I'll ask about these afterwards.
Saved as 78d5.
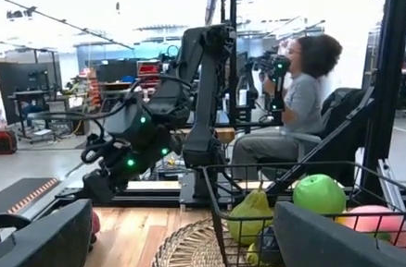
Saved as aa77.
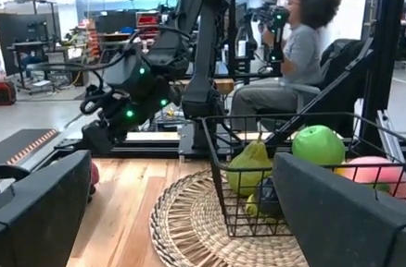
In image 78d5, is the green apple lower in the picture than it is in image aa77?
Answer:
yes
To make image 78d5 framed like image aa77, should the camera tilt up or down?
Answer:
down
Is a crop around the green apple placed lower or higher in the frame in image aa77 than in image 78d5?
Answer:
higher
